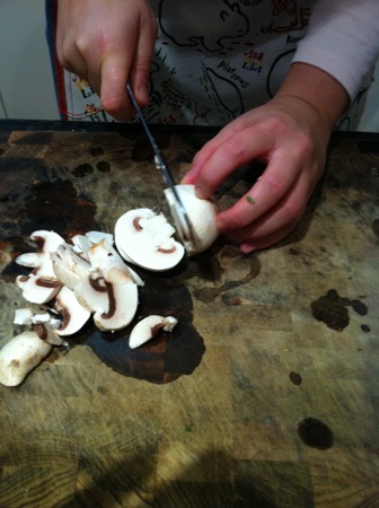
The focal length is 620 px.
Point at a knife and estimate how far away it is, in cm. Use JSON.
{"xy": [169, 181], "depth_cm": 34.0}
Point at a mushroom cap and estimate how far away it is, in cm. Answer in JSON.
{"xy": [195, 218], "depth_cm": 33.8}
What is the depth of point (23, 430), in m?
0.310
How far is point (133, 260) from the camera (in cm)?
35.2
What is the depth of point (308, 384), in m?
0.320
